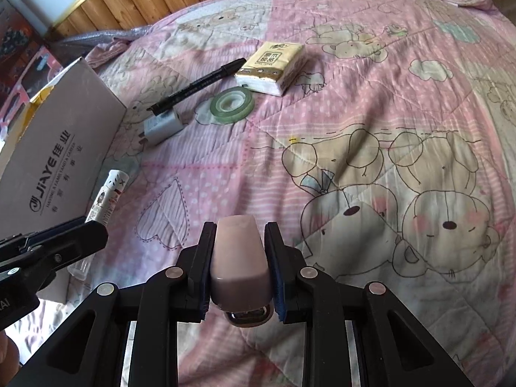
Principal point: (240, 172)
What is the camera-relative position of the green tape roll, in millimetres, with the axes x forward, y right, z down?
[240, -6, -69]
